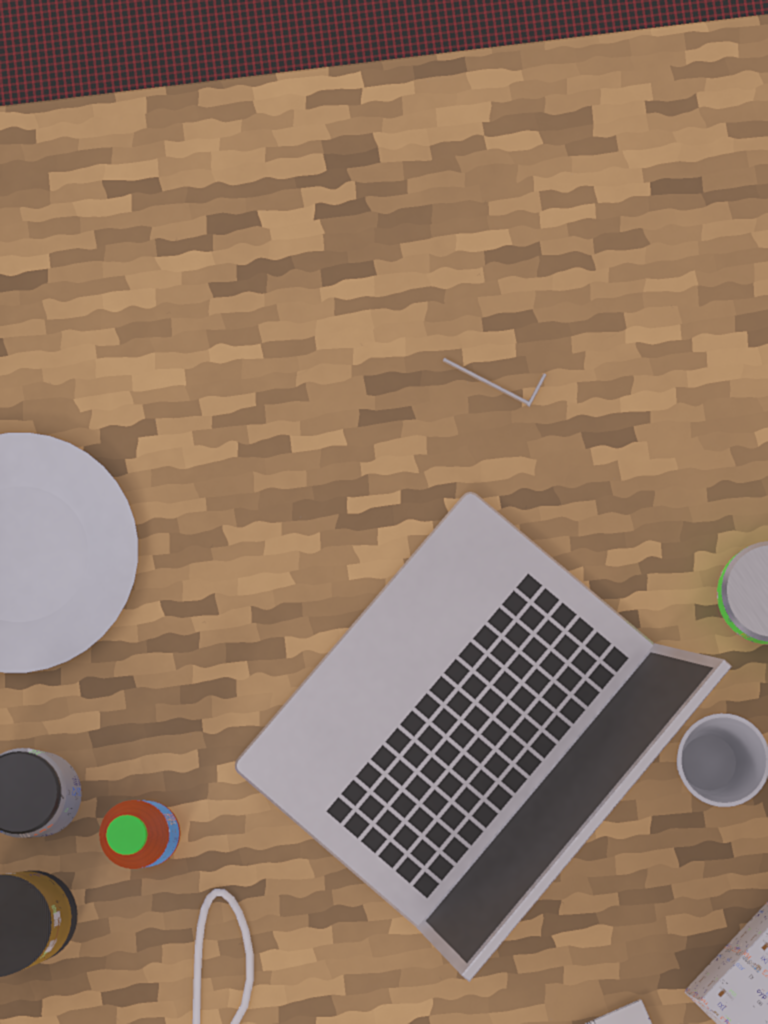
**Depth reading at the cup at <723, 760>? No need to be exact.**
Around 1.9 meters

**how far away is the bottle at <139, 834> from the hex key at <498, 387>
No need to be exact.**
Around 0.5 meters

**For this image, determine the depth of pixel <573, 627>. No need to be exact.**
Around 1.9 meters

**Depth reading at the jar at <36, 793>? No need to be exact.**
Around 1.8 meters

